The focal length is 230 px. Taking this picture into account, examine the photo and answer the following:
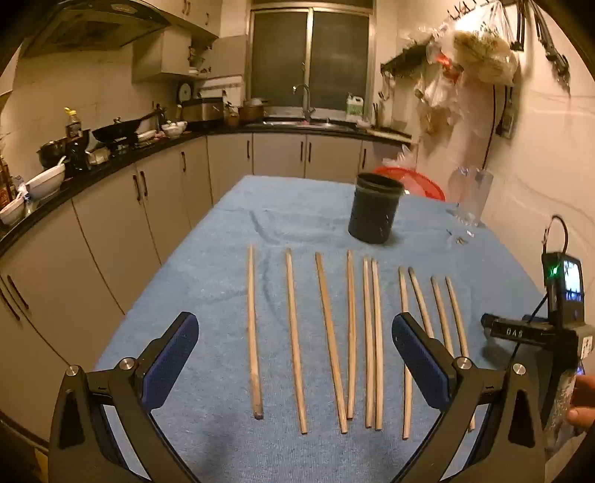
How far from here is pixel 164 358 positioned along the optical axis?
0.231 feet

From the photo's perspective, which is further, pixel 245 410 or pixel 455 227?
pixel 455 227

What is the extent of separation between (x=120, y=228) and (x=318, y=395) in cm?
101.6

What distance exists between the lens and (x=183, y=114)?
4.280ft

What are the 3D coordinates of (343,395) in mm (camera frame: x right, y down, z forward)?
(40, 126, 163)

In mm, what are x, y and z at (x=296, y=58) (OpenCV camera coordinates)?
(5, -1681, 1519)

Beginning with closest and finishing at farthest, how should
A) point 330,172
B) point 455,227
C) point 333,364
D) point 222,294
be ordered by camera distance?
point 333,364 < point 222,294 < point 455,227 < point 330,172

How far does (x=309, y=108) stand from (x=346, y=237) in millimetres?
1791

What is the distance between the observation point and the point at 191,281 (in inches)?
10.42

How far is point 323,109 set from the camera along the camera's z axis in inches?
70.00

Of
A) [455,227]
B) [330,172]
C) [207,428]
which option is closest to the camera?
[207,428]

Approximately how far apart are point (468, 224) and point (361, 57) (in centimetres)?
191.5

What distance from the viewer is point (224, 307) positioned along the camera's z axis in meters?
0.238

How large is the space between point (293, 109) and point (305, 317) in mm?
2054

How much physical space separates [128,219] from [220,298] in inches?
35.31

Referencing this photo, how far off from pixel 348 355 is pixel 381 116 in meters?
2.005

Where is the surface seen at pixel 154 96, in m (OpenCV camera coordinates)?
(-1.147, -1.225, 1.269)

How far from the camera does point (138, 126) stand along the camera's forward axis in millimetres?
939

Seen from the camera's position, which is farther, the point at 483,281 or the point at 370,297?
the point at 483,281

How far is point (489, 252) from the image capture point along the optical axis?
36.9 centimetres

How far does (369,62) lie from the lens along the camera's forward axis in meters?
1.451

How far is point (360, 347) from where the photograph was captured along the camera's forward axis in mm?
206

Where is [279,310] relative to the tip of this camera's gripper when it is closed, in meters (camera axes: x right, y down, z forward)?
(-0.018, 0.033, 0.111)

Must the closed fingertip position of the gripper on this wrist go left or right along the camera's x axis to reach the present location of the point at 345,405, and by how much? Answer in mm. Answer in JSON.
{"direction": "right", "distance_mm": 42}

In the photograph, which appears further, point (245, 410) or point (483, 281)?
point (483, 281)

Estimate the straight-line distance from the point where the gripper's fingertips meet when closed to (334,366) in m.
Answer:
0.100

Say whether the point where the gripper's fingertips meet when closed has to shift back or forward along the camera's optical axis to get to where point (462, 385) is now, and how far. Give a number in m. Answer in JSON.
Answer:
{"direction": "back", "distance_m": 0.080}
